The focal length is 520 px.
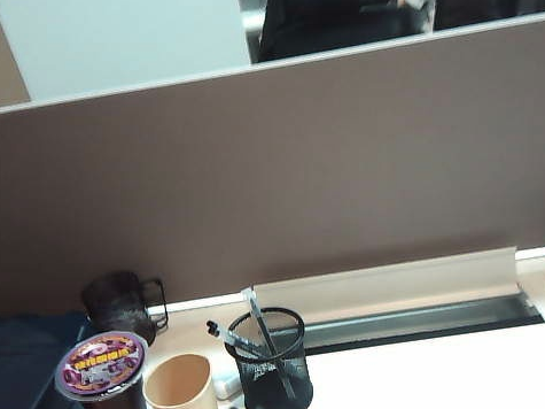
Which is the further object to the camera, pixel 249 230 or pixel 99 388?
pixel 249 230

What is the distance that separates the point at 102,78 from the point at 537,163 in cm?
163.4

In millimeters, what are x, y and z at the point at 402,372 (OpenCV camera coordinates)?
(155, 202, 614)

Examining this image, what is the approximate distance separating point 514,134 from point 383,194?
180 millimetres

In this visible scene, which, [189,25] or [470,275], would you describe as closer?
[470,275]

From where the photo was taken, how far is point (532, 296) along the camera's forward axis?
0.69 meters

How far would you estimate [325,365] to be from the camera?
64.8 cm

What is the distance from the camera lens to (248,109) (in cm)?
64.6

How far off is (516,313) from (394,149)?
26.7cm

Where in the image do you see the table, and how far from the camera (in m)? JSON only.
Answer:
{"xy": [469, 401], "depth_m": 0.560}

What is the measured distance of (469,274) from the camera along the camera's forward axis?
715 mm

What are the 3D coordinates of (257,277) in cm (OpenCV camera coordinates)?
(-2.2, 10.7, 76.2)

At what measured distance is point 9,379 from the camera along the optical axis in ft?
1.96

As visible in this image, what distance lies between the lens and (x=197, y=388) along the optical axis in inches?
22.57

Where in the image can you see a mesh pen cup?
(271,363)

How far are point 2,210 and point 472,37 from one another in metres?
0.63

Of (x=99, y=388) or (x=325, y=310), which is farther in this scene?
(x=325, y=310)

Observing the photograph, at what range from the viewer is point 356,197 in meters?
0.70

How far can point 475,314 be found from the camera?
67.9 cm
